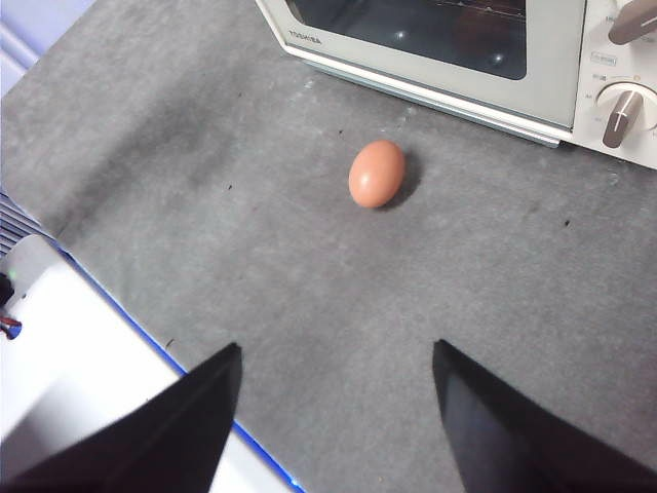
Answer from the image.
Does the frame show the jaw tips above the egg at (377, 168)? no
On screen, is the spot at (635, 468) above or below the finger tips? below
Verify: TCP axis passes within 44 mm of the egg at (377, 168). yes
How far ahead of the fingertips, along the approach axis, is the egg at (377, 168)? 256 mm
